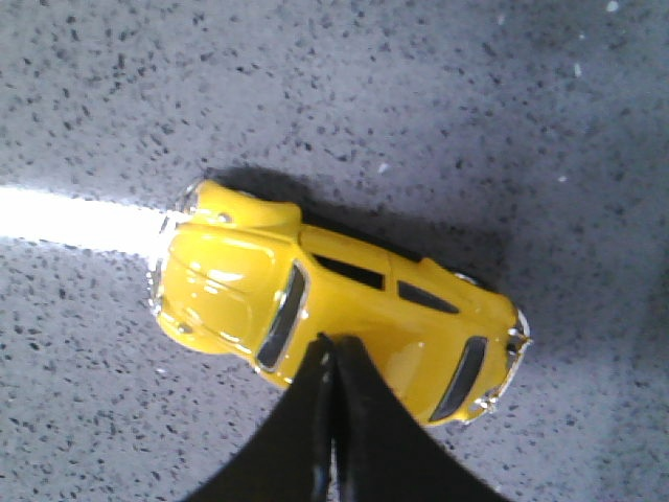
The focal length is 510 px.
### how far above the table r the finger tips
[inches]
1.9 in

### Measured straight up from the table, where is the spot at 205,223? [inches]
0.9 in

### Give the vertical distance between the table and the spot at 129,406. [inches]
0.0 in

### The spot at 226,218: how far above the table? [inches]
1.0 in

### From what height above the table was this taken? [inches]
6.1 in

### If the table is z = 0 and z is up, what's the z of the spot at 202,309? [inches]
1.2 in

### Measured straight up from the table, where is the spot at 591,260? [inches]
0.0 in

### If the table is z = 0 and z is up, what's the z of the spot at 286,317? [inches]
1.5 in

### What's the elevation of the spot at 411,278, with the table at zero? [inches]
1.0 in

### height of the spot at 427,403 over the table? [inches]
1.5 in

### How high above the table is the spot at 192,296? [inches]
1.1 in

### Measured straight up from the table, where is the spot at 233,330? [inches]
1.3 in

